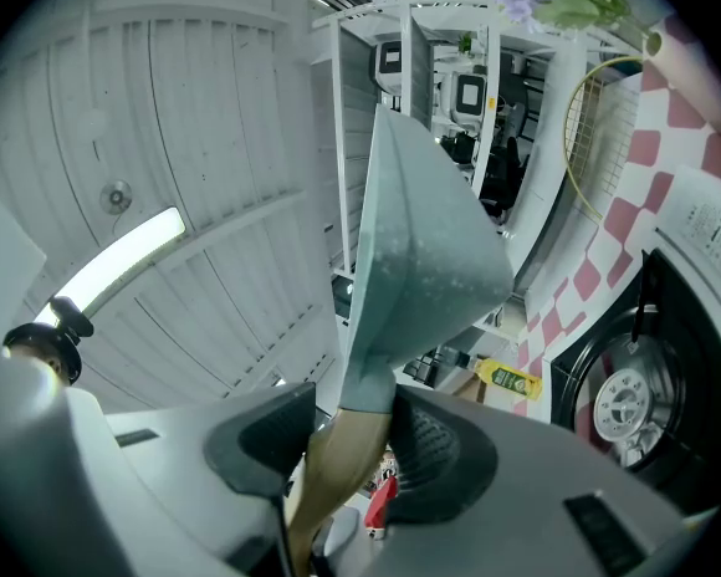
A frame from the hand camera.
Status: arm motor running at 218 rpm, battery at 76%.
Q1. Which has the larger depth value, the handle at <347, 458> or the surface at <289, 128>?
A1. It would be the surface at <289, 128>.

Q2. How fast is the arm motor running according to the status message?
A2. The arm motor is running at 218 rpm.

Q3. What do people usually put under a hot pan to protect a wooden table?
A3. A trivet

Q4. Determine whether the surface at <352, 185> is positioned farther from the camera than the surface at <216, 362>.
A4. No

Q5. What's the depth of the surface at <482, 174> in this frame? [cm]
A5. Close to 79 centimetres.

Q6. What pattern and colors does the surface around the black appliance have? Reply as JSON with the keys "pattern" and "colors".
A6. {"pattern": "checkered", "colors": ["red", "white"]}

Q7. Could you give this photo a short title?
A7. Gripper holding a spatula

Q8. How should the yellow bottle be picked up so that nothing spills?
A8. Check that its cap is closed, then grip it gently around the middle without squeezing.

